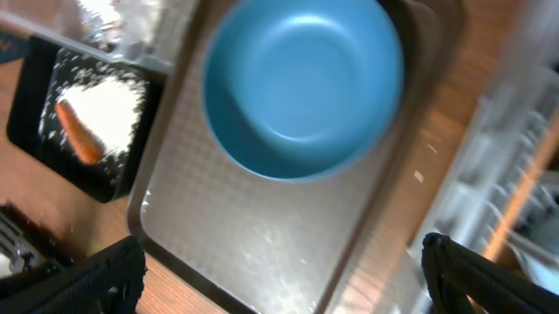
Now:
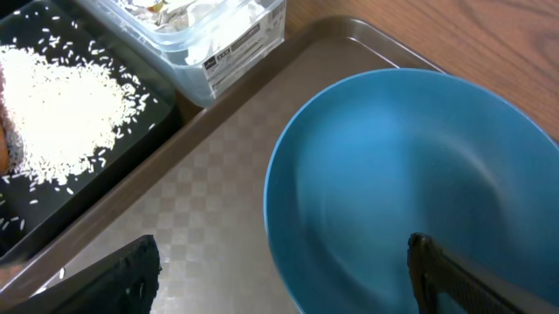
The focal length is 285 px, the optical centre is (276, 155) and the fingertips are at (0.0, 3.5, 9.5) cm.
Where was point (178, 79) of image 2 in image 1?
[144, 67]
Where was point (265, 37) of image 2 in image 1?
[177, 10]
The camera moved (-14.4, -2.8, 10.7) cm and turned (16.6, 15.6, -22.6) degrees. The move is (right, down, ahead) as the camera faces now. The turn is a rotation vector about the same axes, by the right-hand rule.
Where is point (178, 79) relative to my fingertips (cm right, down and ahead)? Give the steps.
Same point in image 1: (144, 67)
Lens distortion: small
With the camera's turn undone = (144, 67) rotated by (-16.6, -15.6, 22.6) degrees = (86, 81)
Parallax in x = 86 - 178 = -92 px
Pixels from centre = 86 - 276 = -190 px
Depth = (focal length * move right - pixels from centre * move ahead) / parallax = (285 * (-14.4) - (-190) * 10.7) / (-92) = (-4104 - (-2033)) / (-92) = -2071 / (-92) = 22.5 cm
Right of the camera = (x - centre x) * depth / focal length = (178 - 276) * 22.5 / 285 = -7.7 cm
Down from the camera = (y - centre y) * depth / focal length = (79 - 155) * 22.5 / 285 = -6.0 cm
From the fingertips = (right, down, depth) - fingertips = (-7.7, -6.0, 22.5) - (0.0, 3.5, 9.5) = (-7.7, -9.5, 13.0) cm
Would closing now pinch that exact spot? no
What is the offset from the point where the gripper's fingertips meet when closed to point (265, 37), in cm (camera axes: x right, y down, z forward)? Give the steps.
Same point in image 1: (177, 10)
Lens distortion: small
With the camera's turn undone = (177, 10) rotated by (-16.6, -15.6, 22.6) degrees = (150, 51)
Parallax in x = 150 - 265 = -115 px
Pixels from centre = 150 - 276 = -126 px
Depth = (focal length * move right - pixels from centre * move ahead) / parallax = (285 * (-14.4) - (-126) * 10.7) / (-115) = (-4104 - (-1348.2)) / (-115) = -2755.8 / (-115) = 24.0 cm
Right of the camera = (x - centre x) * depth / focal length = (265 - 276) * 24.0 / 285 = -0.9 cm
Down from the camera = (y - centre y) * depth / focal length = (37 - 155) * 24.0 / 285 = -9.9 cm
From the fingertips = (right, down, depth) - fingertips = (-0.9, -9.9, 24.0) - (0.0, 3.5, 9.5) = (-0.9, -13.4, 14.5) cm
Would closing now pinch that exact spot? no
